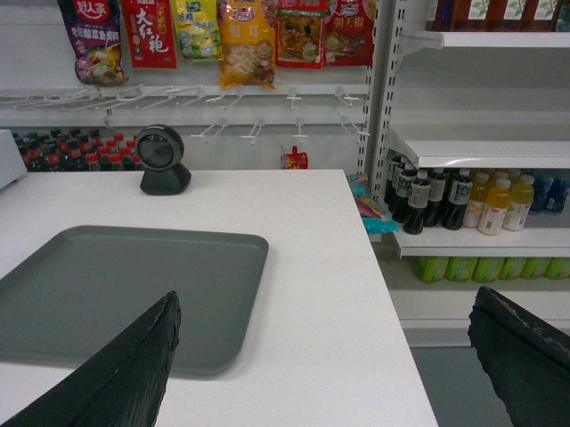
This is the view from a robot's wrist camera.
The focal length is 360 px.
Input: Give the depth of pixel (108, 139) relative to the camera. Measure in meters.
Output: Estimated at 1.23 m.
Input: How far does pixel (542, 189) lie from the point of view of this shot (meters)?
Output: It's 1.20 m away.
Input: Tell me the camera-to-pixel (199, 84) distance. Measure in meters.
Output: 1.14 m from the camera.
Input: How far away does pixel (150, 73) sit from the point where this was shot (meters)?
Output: 1.12 m, roughly.
